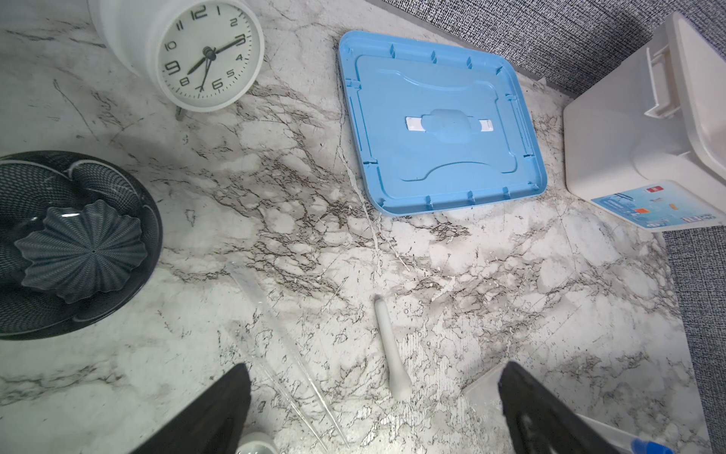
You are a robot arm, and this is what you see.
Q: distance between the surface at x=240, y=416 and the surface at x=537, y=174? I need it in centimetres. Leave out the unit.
50.2

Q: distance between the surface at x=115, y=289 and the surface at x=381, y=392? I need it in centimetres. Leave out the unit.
25.4

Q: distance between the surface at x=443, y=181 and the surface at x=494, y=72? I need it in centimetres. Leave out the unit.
24.9

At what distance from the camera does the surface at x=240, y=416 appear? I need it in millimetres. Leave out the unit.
90

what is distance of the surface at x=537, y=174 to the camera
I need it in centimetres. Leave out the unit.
43.6

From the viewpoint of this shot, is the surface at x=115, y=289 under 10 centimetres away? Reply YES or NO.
NO

